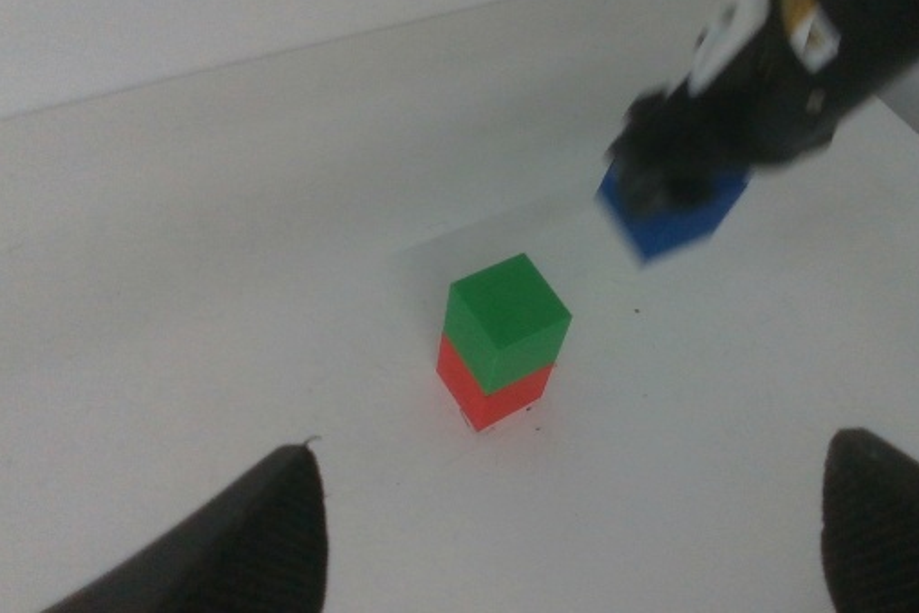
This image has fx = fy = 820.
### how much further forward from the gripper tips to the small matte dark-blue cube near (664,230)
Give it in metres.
The small matte dark-blue cube near (664,230): 0.267 metres.

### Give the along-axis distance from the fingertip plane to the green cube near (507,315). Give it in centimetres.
The green cube near (507,315): 30.8 centimetres.

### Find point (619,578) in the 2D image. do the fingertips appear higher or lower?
In the 2D image, the fingertips appear higher than point (619,578).

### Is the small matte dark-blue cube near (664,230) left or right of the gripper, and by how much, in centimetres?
Should be 5.2 centimetres right.

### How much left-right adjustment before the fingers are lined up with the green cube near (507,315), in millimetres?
Something like 24 millimetres left.

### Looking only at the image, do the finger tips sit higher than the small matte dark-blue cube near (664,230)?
No.

